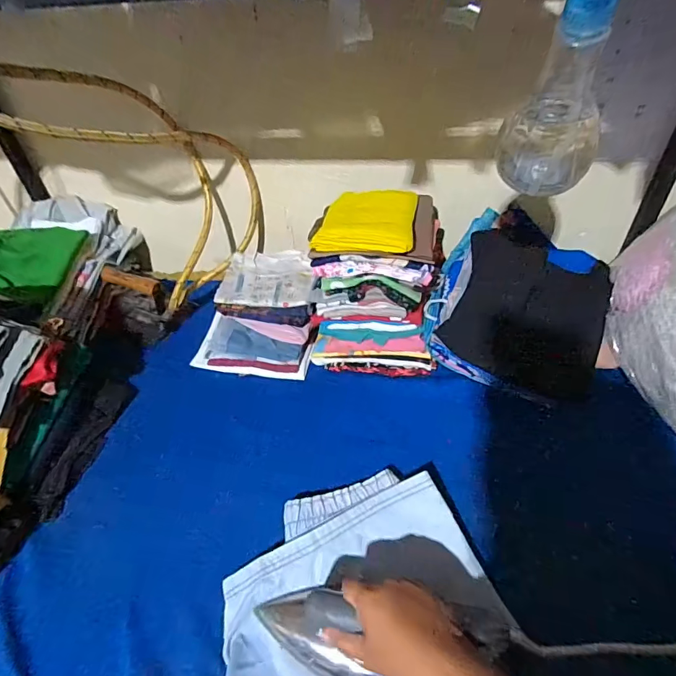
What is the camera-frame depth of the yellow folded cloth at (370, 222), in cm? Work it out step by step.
Opposite edges: (309, 238), (414, 237)
Actual size across the view ~ 16.3 cm
Apparent size = sqrt((414 - 309)**2 + (238 - 237)**2) = 105 px
Focal length ~ 430 px
Distance from the camera = focal length * actual size / apparent size = 430 * 16.3 / 105 = 66.8 cm
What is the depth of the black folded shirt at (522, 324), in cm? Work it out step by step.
Opposite edges: (436, 329), (592, 381)
Actual size across the view ~ 26.7 cm
Apparent size = sqrt((592 - 436)**2 + (381 - 329)**2) = 164 px
Distance from the camera = focal length * actual size / apparent size = 430 * 26.7 / 164 = 70.0 cm
